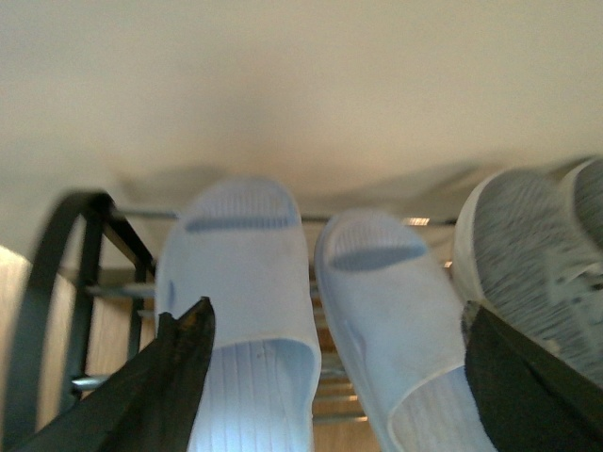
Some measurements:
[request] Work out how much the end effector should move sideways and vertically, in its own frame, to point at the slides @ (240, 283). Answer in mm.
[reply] You'd move 42 millimetres to the left and 58 millimetres down.
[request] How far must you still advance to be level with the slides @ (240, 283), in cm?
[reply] 8.6 centimetres or so.
